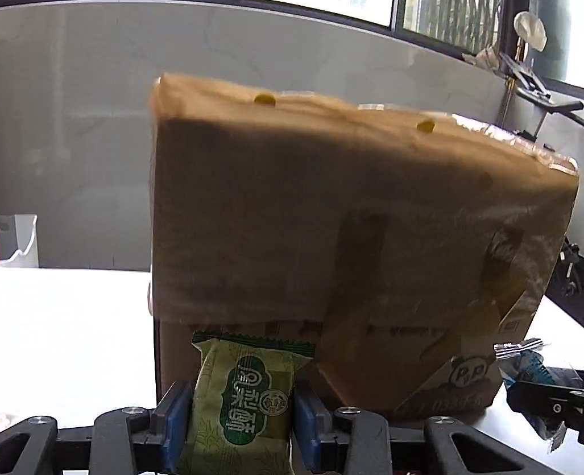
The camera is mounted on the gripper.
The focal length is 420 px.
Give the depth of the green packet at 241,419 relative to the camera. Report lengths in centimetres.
12.8 centimetres
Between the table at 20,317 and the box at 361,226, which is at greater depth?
the table
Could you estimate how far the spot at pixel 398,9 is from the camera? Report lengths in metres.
1.665 metres
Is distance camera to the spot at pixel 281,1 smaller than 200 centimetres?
yes
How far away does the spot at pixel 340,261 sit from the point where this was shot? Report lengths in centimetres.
24.0 centimetres
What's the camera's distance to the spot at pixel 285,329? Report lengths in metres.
0.251 metres
